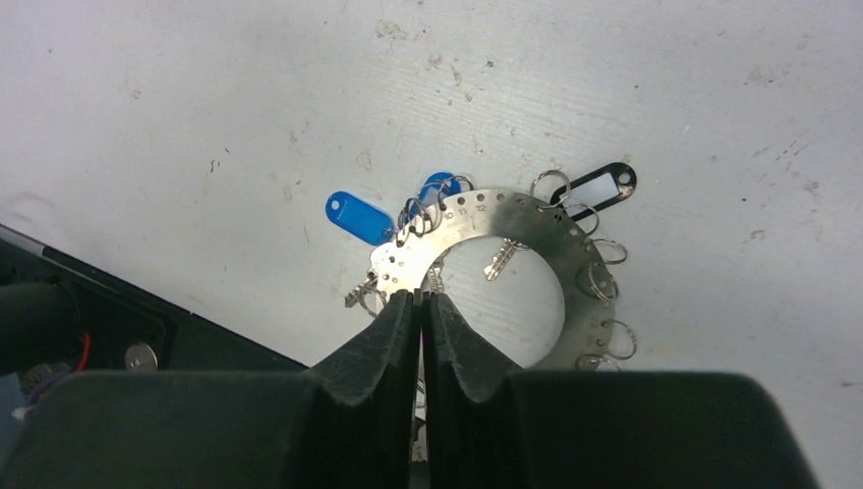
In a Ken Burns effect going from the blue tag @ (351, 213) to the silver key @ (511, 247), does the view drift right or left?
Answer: right
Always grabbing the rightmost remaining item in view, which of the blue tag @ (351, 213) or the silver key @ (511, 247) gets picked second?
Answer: the blue tag
